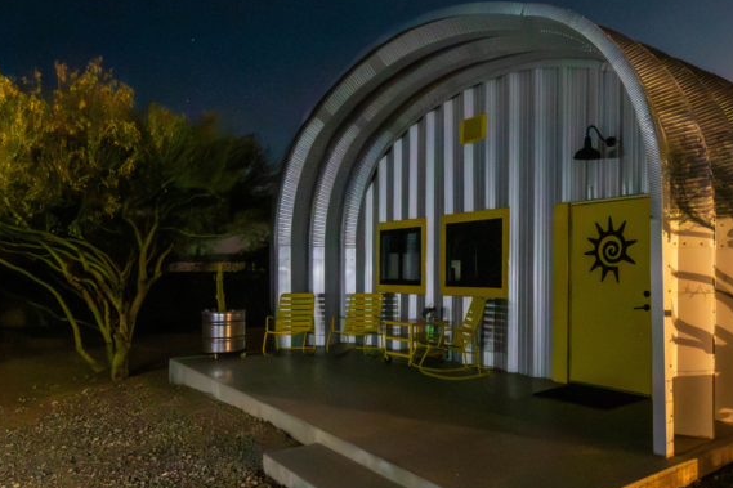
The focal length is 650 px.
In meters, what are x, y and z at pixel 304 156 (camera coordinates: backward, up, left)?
(-9.91, 1.33, 0.87)

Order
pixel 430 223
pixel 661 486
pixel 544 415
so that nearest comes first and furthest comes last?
pixel 661 486, pixel 544 415, pixel 430 223

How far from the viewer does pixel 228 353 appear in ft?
33.5

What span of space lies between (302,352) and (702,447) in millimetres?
6430

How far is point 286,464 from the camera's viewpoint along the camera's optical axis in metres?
5.08

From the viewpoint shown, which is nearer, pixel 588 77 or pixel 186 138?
pixel 588 77

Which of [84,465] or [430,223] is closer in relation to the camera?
[84,465]

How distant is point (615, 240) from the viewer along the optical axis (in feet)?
21.2

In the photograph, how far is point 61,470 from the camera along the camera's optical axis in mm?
5927

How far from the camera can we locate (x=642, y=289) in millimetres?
6219

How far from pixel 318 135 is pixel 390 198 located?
1404 millimetres

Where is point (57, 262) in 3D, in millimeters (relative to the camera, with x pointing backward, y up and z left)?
(-9578, -197, 4034)

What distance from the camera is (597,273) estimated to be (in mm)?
6680

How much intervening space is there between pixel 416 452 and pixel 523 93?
178 inches

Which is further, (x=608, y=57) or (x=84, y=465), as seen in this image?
(x=84, y=465)

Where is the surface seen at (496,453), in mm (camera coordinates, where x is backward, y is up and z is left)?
(-4719, -1510, -957)

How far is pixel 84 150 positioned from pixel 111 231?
1826 mm

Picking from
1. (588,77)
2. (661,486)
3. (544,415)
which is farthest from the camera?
(588,77)

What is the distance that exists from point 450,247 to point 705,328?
4403mm

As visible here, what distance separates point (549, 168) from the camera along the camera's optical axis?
7207 mm

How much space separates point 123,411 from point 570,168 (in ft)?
18.3

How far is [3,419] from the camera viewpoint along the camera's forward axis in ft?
26.0

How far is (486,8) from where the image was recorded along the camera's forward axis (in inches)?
253
